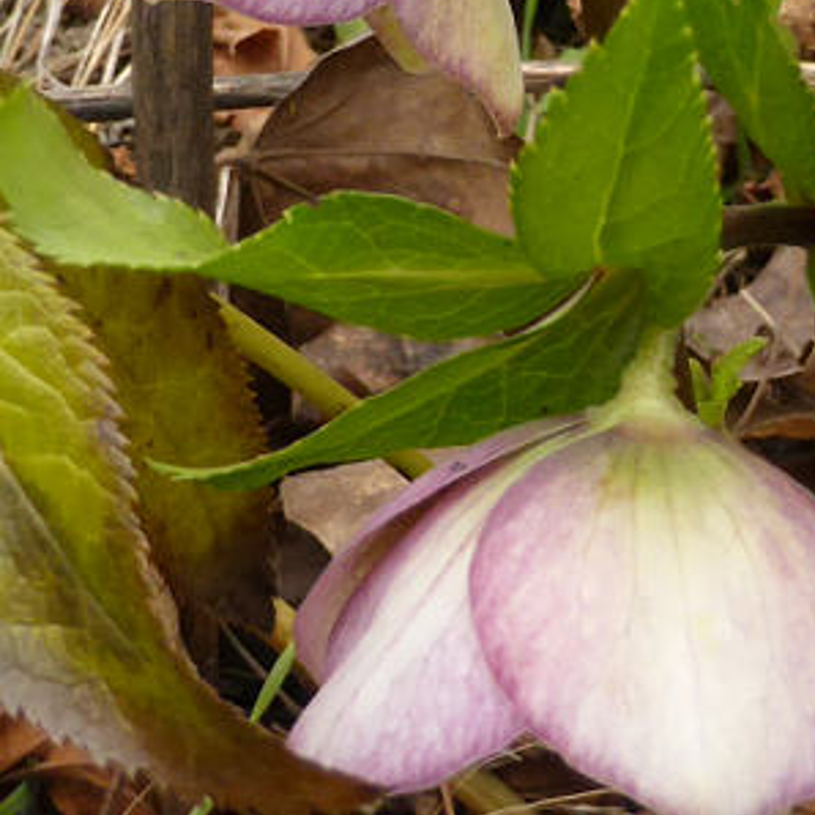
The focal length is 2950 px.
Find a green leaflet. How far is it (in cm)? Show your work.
Pixel: (474, 389)
Endpoints: (173, 477), (644, 324)
Apparent size = √((644 − 173)² + (477 − 324)²) = 495 px
Real size ≈ 5.3 cm
Depth = focal length × real size / apparent size = 2950 × 5.3 / 495 = 31.6 cm
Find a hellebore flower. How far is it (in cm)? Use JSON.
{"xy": [613, 624], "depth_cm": 27.9}
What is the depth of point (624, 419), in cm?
30.4
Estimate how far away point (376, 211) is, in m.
0.296
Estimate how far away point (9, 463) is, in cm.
32.5
